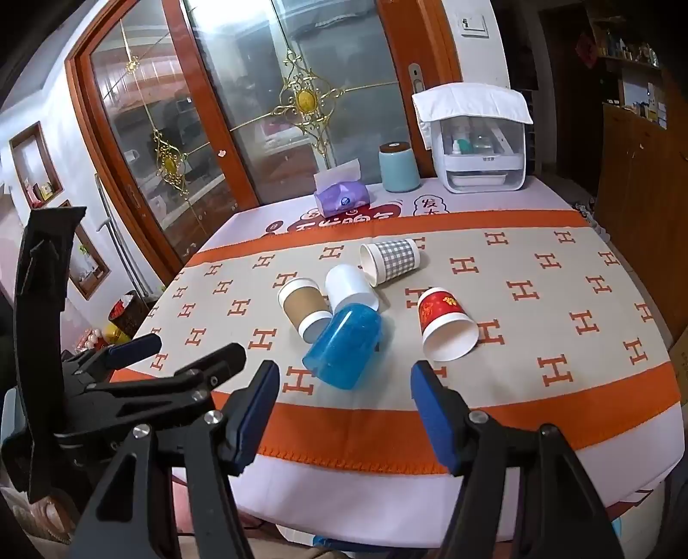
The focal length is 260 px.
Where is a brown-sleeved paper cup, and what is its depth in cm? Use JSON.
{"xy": [305, 308], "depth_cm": 36.8}
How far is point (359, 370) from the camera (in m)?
0.31
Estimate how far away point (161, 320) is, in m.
0.56
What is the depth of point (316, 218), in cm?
71.5
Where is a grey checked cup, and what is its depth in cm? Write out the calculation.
Pixel: (391, 260)
Opposite edges: (382, 241), (398, 276)
Size in the image = sqrt((398 - 382)^2 + (276 - 241)^2) = 38 px
Actual size: about 6.3 cm
Distance from the camera = focal length * actual size / size in the image = 260 * 6.3 / 38 = 43.1 cm
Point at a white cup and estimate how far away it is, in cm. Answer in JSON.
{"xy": [349, 286], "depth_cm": 37.8}
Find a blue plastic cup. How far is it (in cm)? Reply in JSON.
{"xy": [344, 346], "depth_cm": 30.3}
